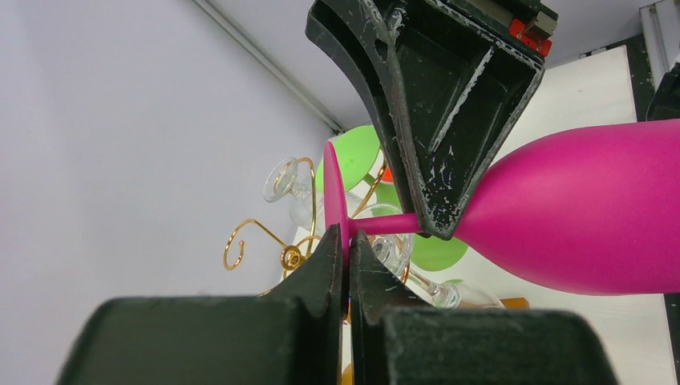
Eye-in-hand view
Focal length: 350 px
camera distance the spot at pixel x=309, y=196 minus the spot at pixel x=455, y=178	22 centimetres
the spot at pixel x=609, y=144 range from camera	13 centimetres
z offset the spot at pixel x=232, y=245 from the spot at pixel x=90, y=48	17 centimetres
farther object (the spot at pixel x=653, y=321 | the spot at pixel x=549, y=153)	the spot at pixel x=653, y=321
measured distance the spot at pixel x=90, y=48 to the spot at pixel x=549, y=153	77 centimetres
